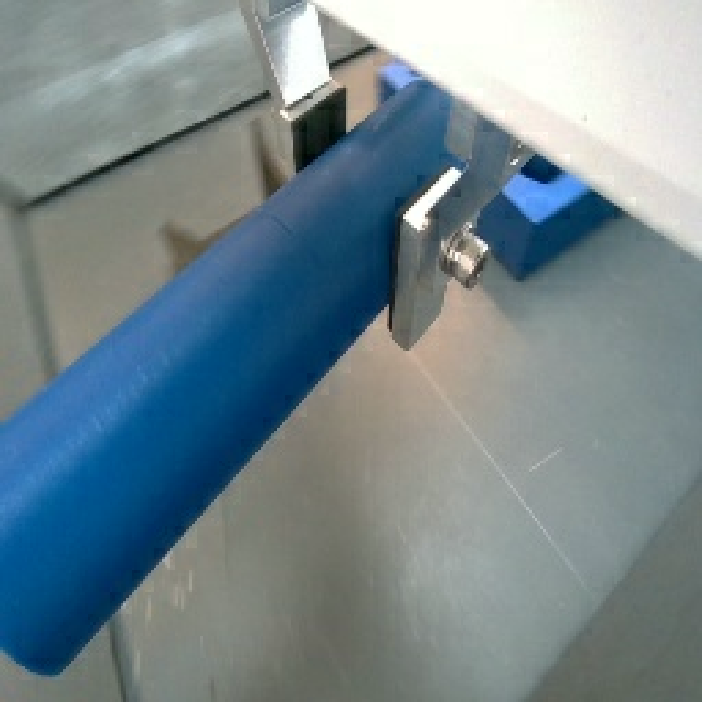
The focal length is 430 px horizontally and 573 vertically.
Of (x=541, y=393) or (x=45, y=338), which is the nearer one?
(x=541, y=393)

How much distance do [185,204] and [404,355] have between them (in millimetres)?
267

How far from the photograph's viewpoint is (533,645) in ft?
0.807

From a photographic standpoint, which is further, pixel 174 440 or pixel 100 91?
pixel 100 91

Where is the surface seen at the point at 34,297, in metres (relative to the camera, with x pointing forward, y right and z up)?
(0.396, -0.288, 0.037)

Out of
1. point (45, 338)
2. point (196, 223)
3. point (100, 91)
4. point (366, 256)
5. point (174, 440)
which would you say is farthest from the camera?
point (100, 91)

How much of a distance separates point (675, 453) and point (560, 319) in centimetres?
10.8

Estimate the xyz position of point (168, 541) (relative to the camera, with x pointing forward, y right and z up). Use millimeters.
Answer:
(96, -39, -32)

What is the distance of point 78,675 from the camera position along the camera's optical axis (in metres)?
0.230

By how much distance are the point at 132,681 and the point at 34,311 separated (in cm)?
27.1

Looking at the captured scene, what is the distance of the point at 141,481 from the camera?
0.289 ft

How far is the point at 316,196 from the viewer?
114mm

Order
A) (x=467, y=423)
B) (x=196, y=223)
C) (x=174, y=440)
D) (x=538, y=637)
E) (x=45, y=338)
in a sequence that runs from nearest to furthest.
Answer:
(x=174, y=440) < (x=538, y=637) < (x=467, y=423) < (x=45, y=338) < (x=196, y=223)

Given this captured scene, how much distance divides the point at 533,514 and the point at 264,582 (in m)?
0.178

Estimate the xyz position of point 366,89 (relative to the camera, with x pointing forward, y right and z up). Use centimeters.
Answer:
(54.2, 2.9, 25.0)

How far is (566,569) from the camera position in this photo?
0.265m

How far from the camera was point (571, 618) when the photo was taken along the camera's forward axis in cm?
25.2

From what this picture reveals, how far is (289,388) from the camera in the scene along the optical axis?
0.107 meters

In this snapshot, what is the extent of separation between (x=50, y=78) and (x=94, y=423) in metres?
0.511

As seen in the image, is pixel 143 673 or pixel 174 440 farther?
pixel 143 673

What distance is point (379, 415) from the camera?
12.68 inches

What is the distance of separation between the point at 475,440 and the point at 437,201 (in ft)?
0.749

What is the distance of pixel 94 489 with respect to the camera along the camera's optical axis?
0.085 metres
